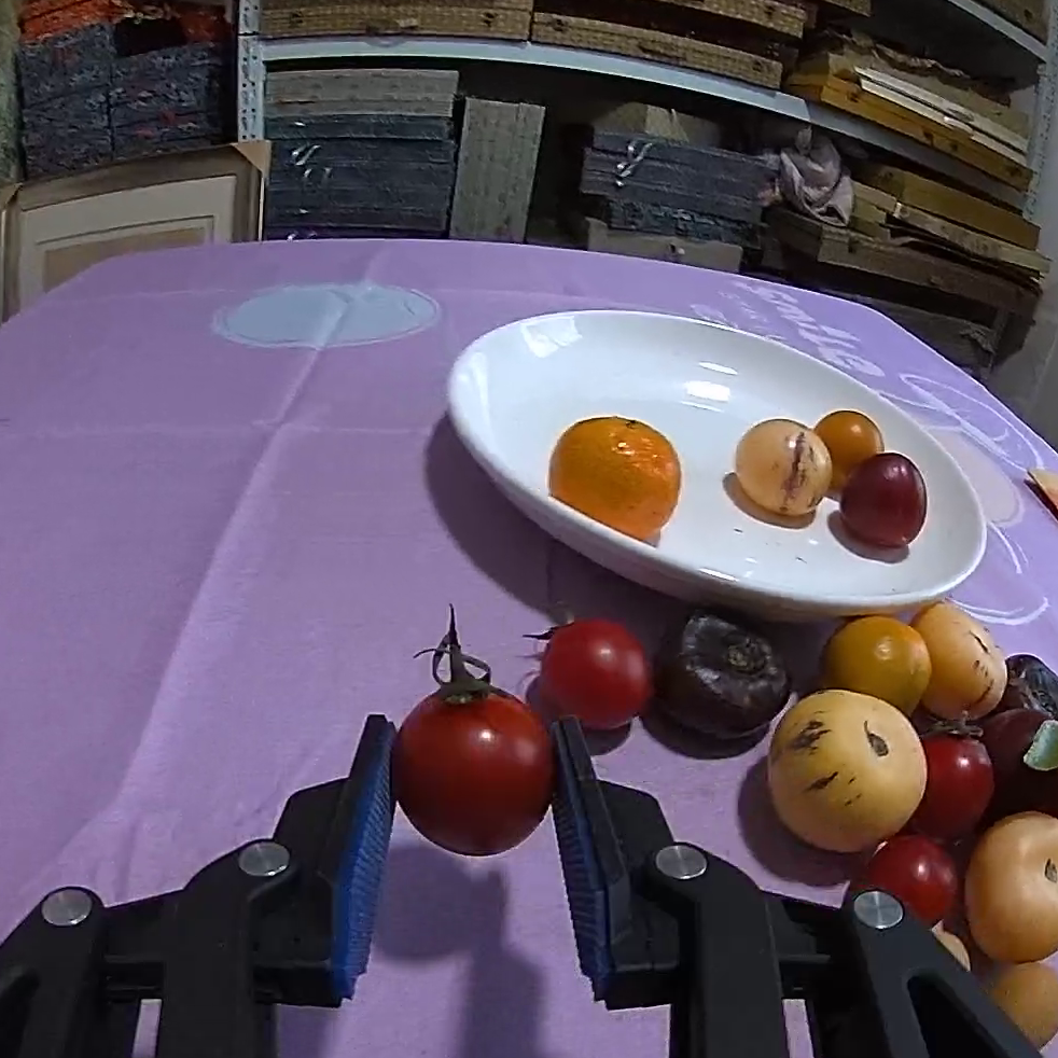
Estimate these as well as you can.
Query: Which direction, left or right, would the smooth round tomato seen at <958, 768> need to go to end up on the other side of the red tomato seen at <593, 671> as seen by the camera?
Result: left
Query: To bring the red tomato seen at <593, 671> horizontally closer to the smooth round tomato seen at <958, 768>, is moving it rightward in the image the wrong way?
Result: no
